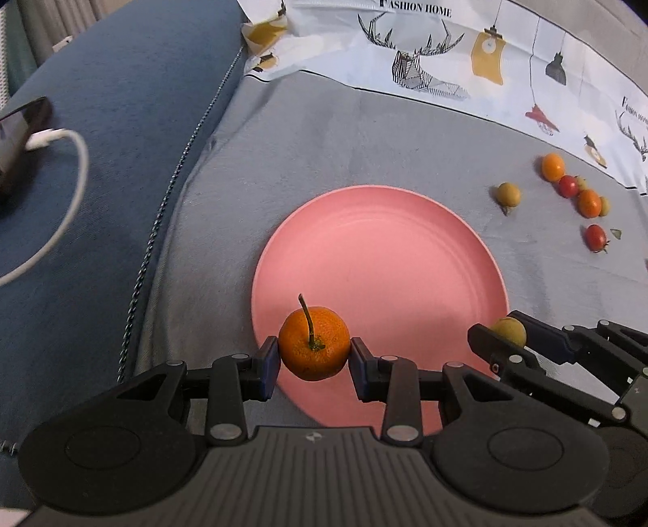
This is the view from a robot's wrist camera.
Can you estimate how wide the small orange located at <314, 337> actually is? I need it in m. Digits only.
0.034
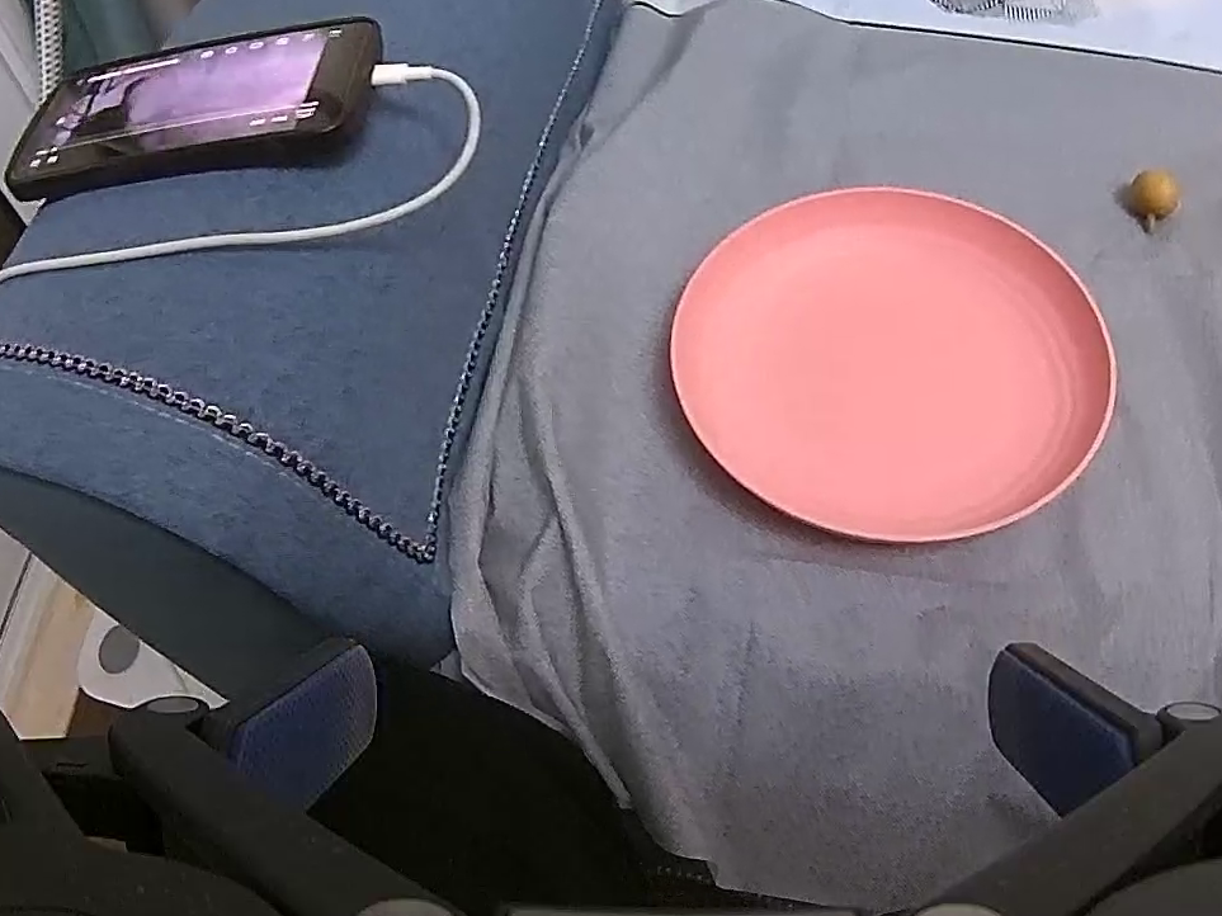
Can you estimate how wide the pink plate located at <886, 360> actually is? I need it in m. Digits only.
0.200
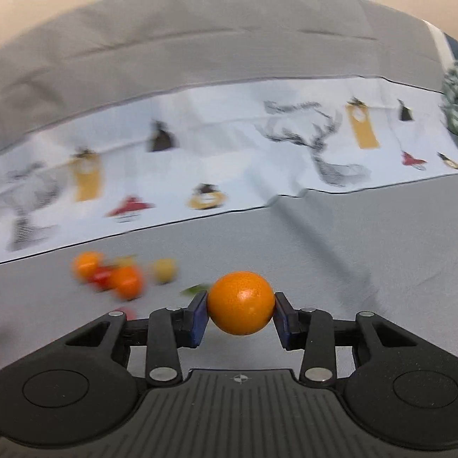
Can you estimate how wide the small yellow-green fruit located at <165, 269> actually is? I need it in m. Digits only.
0.029
